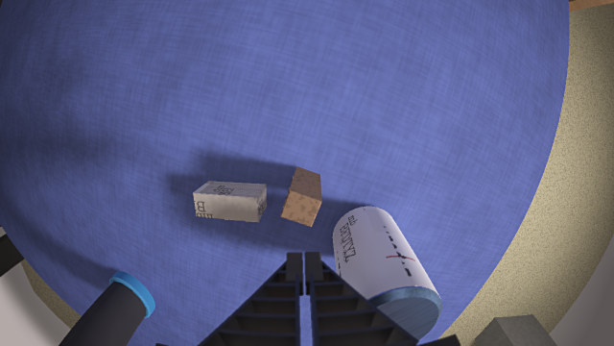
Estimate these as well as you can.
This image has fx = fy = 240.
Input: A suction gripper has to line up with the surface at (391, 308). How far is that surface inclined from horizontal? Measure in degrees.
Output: 0
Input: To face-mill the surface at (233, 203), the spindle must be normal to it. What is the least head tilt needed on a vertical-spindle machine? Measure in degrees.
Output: 0
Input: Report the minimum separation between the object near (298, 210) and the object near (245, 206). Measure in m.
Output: 0.023
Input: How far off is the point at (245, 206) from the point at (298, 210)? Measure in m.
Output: 0.057
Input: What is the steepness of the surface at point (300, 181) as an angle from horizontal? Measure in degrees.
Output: 90
